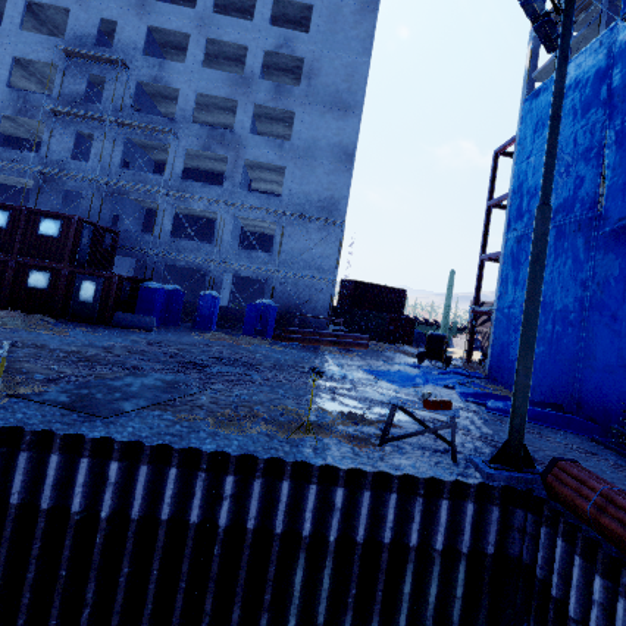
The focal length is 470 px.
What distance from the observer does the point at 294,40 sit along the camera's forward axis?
3178 cm

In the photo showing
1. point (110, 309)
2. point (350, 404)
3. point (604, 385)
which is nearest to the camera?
point (350, 404)

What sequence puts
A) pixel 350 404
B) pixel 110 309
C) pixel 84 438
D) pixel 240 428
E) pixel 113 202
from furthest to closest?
pixel 113 202 > pixel 110 309 > pixel 350 404 > pixel 240 428 > pixel 84 438

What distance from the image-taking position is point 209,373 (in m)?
16.3

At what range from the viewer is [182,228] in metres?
39.9

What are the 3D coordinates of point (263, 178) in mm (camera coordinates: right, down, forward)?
(-4025, -11432, 38912)

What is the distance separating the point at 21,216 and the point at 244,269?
42.3 ft

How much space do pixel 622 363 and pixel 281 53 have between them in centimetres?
2905

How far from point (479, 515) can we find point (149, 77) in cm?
3323

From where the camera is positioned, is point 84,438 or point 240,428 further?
point 240,428

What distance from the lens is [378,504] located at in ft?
30.0

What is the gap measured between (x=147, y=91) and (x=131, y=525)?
112 feet

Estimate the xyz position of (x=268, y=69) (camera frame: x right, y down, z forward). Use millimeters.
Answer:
(-3482, -19344, 35748)

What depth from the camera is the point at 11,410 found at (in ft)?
31.7

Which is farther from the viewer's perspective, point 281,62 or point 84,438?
point 281,62

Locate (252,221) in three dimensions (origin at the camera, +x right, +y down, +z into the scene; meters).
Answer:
(-4.70, -7.41, 37.03)

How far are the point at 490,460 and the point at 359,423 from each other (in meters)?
3.48

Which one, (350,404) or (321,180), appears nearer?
(350,404)

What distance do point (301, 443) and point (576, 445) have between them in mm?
8220

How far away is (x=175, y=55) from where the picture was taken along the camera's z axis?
119 ft

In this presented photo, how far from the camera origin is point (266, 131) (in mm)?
38684

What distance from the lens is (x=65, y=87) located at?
31358mm

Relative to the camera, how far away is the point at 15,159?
103ft
